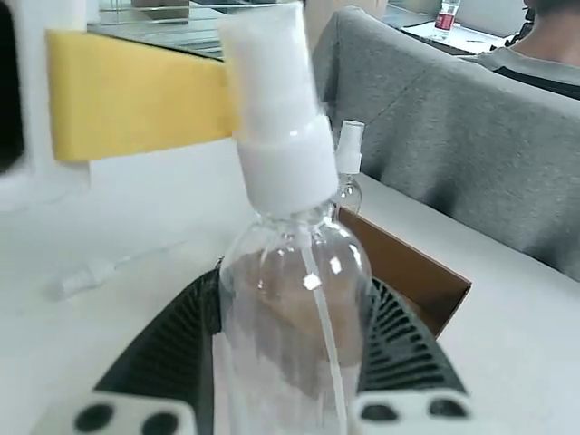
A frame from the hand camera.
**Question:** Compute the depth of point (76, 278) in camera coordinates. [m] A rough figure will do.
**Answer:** Its depth is about 0.35 m.

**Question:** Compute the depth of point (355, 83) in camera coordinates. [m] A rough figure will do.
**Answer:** Its depth is about 0.59 m.

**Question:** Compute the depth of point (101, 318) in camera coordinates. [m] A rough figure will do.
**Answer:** Its depth is about 0.33 m.

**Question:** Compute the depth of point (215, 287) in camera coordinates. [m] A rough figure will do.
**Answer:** Its depth is about 0.12 m.

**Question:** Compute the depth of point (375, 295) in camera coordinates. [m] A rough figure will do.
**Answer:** Its depth is about 0.12 m.

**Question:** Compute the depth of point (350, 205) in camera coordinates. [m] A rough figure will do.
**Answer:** Its depth is about 0.41 m.

